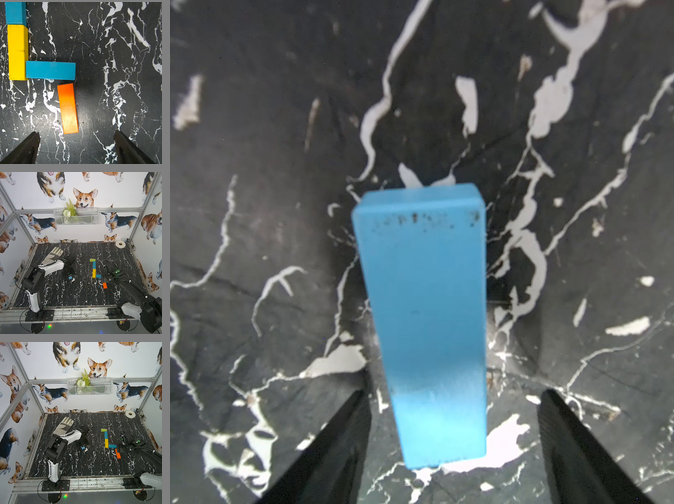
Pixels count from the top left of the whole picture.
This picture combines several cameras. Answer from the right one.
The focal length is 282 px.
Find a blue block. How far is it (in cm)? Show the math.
Location: (423, 306)
Edges: (376, 334), (485, 313)
Size in pixels = sqrt((485 - 376)**2 + (334 - 313)**2) = 111 px
Actual size ~ 2.7 cm
Distance = focal length * actual size / size in pixels = 282 * 2.7 / 111 = 6.9 cm
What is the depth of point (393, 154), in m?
0.066
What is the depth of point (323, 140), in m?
0.063
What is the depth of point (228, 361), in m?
0.088
